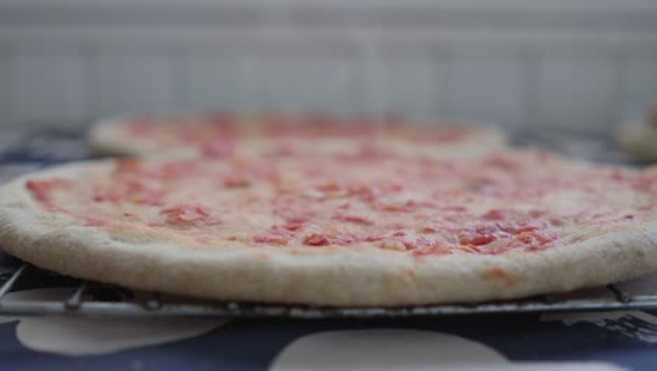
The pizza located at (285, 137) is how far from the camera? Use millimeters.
856 millimeters
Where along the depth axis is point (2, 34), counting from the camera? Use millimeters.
995 millimeters
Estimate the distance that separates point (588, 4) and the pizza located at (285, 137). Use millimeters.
305 millimeters
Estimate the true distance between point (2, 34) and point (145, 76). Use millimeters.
114 millimeters
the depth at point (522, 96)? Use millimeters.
1035 millimeters
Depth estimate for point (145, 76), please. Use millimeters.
1021 millimeters
